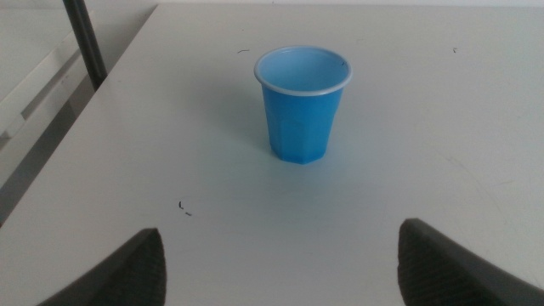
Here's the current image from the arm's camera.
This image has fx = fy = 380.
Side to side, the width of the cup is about 0.058 meters.
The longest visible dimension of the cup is 0.091 meters.
